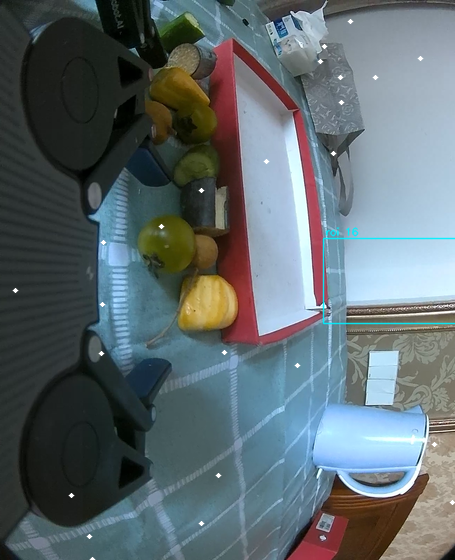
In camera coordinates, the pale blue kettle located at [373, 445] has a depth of 36.3 cm.
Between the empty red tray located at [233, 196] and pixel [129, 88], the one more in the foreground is pixel [129, 88].
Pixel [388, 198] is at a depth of 67.8 cm.
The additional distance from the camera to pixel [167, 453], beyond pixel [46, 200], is 11.2 cm.
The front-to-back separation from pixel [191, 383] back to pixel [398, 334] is 41.8 cm.
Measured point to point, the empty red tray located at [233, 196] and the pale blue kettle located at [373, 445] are 50.0 cm apart.
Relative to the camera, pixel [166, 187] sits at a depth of 17.3 cm.
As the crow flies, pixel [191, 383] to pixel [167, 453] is 5.9 cm.
